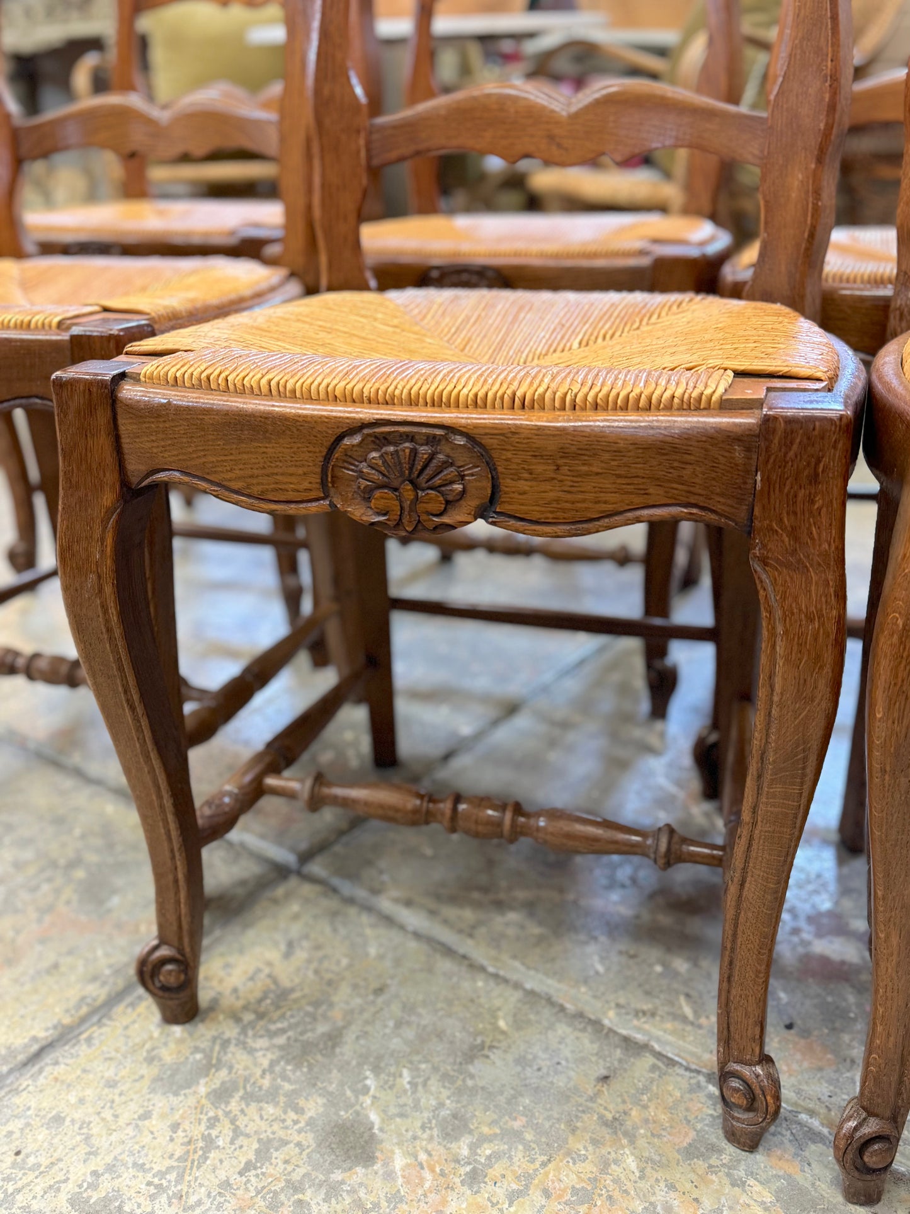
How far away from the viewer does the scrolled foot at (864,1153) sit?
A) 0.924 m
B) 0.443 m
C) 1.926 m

A)

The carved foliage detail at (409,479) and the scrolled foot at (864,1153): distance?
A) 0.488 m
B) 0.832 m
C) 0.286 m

A)

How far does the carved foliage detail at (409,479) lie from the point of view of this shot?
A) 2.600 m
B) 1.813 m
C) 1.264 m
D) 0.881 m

D)

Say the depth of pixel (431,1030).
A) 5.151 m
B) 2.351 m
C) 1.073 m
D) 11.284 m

C)

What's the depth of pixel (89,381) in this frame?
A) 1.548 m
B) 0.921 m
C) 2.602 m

B)

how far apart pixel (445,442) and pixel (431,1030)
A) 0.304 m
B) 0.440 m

B)

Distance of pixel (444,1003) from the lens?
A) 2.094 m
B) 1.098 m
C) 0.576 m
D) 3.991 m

B)

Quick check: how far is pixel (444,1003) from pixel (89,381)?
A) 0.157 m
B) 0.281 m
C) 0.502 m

C)

